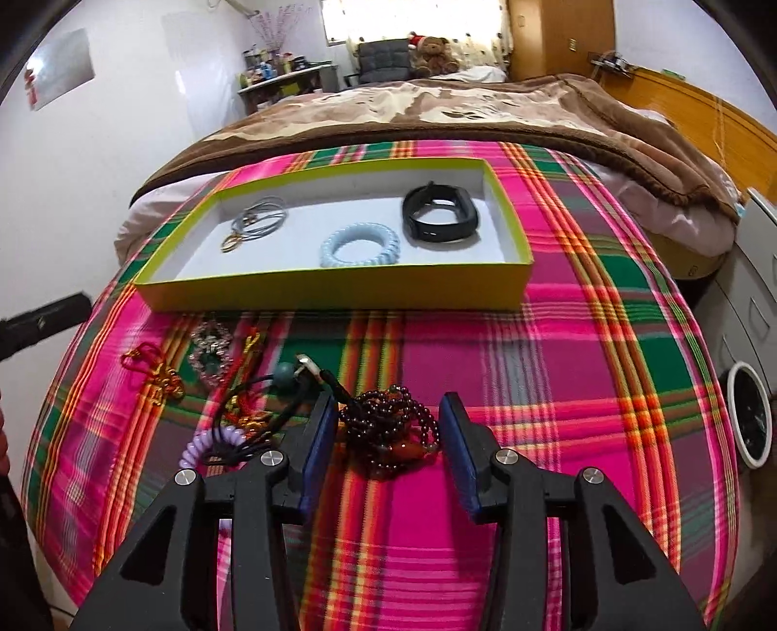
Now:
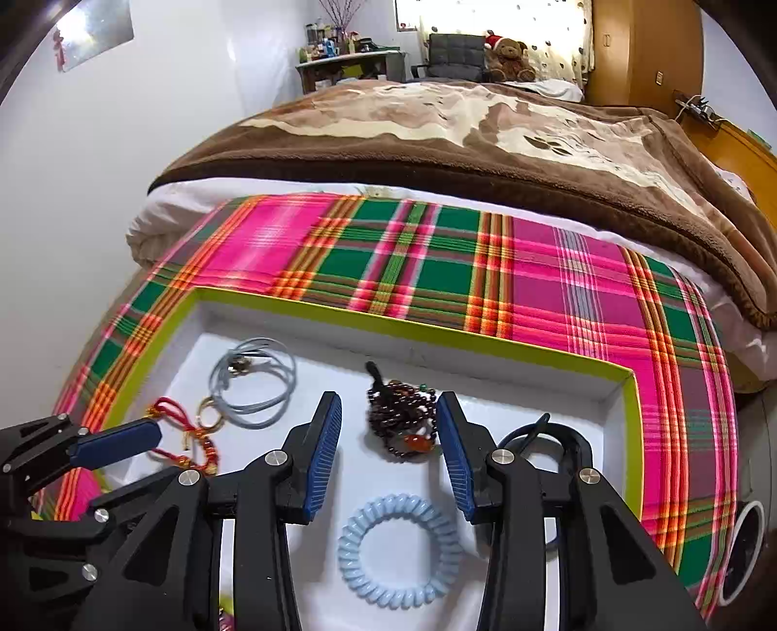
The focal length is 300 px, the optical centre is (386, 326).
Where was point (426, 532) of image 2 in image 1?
[374, 242]
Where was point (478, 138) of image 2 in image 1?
[402, 117]
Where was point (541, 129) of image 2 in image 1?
[459, 106]
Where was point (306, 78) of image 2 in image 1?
[248, 102]
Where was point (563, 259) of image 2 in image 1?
[450, 150]
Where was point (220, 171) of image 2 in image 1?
[198, 171]
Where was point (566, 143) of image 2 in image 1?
[481, 111]
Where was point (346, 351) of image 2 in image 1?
[316, 195]
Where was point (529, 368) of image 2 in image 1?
[418, 171]
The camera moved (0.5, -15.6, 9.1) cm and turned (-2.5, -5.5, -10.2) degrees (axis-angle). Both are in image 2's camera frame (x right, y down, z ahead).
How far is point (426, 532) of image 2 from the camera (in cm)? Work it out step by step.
Match in image 1: (374, 242)
Lens distortion: too large to triangulate
Depth by eye ≈ 10.7 cm
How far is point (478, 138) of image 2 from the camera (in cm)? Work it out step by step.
Match in image 1: (402, 117)
Lens distortion: too large to triangulate
Depth by eye ≈ 52.6 cm
